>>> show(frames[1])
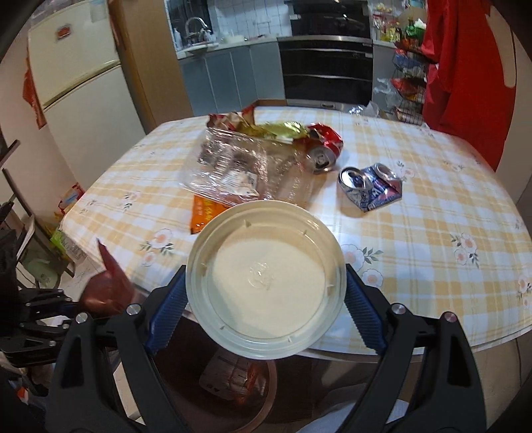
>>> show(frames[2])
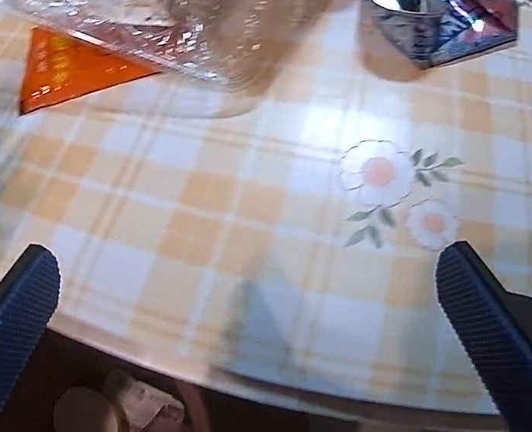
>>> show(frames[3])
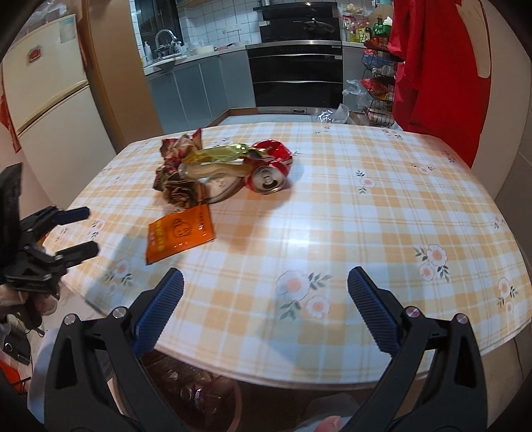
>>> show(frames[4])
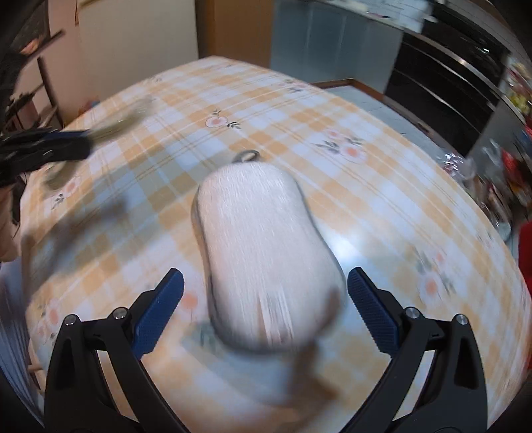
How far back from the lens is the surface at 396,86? 121.8 cm
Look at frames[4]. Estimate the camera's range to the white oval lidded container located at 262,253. 13.3 cm
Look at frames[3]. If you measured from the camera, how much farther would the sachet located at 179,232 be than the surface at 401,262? 7.4 cm
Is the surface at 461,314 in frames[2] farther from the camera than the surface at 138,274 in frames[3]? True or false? False
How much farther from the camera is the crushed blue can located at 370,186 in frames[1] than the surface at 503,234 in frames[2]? 5.6 cm
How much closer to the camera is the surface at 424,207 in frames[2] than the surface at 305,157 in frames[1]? 9.0 cm
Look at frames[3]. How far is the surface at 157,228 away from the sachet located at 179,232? 4.3 cm
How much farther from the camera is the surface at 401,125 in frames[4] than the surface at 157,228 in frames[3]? 94.2 cm
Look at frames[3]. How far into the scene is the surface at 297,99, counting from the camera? 181.3 cm
